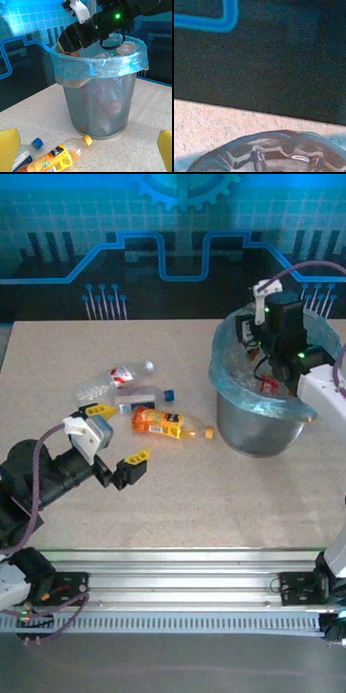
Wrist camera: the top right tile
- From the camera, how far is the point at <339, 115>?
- 0.458 m
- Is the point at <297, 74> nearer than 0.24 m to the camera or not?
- no
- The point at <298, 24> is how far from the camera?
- 0.370 m
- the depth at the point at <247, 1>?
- 0.363 m
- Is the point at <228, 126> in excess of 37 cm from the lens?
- yes
